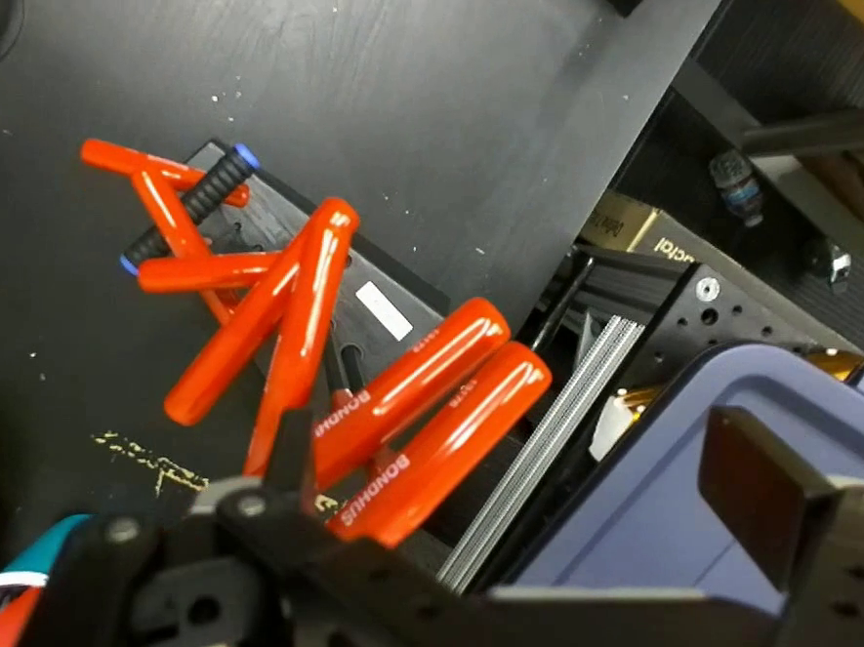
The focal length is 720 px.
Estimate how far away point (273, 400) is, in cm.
24.1
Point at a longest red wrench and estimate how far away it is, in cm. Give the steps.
Pixel: (447, 445)
Edge pixels: (422, 430), (467, 474)
Size in pixels = sqrt((467 - 422)^2 + (474 - 430)^2) = 63 px
Actual size ≈ 1.9 cm
Depth = focal length * actual size / size in pixels = 720 * 1.9 / 63 = 21.7 cm
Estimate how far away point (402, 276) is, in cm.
48.2
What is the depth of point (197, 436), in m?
0.52
